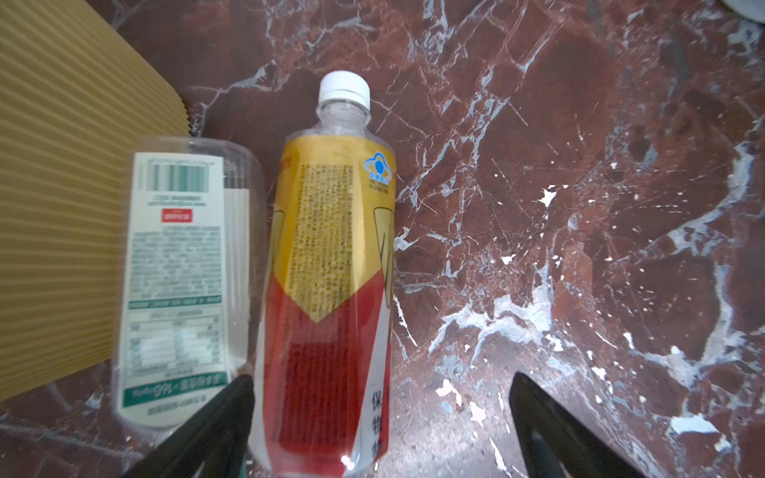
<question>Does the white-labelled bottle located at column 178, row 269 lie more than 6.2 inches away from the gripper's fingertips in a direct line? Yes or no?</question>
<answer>no</answer>
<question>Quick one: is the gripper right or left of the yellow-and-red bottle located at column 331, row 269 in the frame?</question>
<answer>right</answer>
